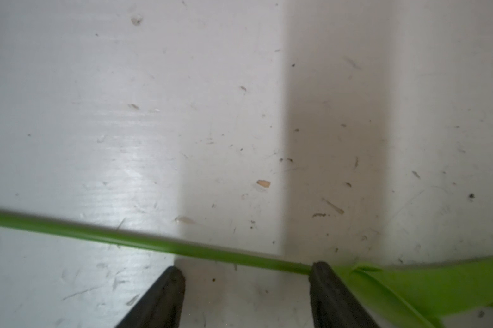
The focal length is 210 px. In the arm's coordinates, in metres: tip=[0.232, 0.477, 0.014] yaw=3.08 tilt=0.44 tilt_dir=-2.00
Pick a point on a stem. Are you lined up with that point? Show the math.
Stem: pixel (59, 228)
Where the gripper would land: (242, 271)
Error right in the image: about -0.078 m
Error up in the image: about 0.022 m
Image right, in the arm's axes = (cos(yaw), sin(yaw)) = (cos(3.08), sin(3.08)) = (-0.998, 0.062)
Image up, in the arm's axes = (-sin(yaw), cos(yaw)) = (-0.062, -0.998)
Move = error right * image right + error up * image up = -0.078 * (-0.998, 0.062) + 0.022 * (-0.062, -0.998) = (0.076, -0.027) m
New position = tip + move = (0.232, 0.477) + (0.076, -0.027) = (0.308, 0.450) m
Length of the move = sqrt(0.076^2 + (-0.027)^2) = 0.081 m
Lined up (within 0.02 m)? 0.081 >= 0.02, so no
